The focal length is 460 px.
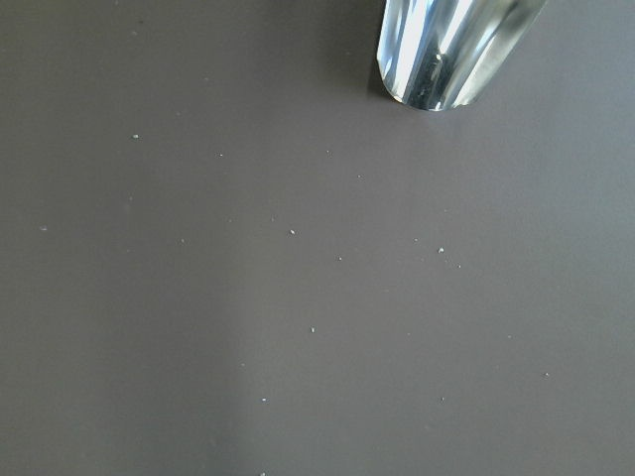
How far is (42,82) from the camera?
0.290 meters

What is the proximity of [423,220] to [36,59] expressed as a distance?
27.0cm

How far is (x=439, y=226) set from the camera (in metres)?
0.315

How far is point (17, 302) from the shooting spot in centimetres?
30.4

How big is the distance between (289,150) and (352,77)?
0.207 ft

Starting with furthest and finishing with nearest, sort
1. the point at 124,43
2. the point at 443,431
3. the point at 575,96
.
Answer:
the point at 443,431, the point at 575,96, the point at 124,43

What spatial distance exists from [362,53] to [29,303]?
276 mm

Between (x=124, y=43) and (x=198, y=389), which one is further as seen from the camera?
(x=198, y=389)

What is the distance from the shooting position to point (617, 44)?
0.308m

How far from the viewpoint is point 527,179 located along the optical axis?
315 millimetres

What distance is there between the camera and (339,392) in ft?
1.062

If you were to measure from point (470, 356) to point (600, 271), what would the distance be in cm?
11.0

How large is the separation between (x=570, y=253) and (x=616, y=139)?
84mm

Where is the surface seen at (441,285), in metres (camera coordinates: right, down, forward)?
(0.085, 0.034, 0.319)

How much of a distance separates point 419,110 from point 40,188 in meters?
0.253

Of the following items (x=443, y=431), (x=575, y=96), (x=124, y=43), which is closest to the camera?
(x=124, y=43)

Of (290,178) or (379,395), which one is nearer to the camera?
(290,178)

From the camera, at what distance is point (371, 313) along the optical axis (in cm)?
31.9

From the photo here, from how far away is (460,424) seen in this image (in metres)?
0.332

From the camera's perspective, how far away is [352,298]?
317mm

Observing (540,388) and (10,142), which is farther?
(540,388)

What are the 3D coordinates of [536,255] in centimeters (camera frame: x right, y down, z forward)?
(15.2, 1.3, 32.1)

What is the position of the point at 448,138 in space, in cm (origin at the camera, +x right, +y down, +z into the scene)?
(8.8, -6.6, 30.9)
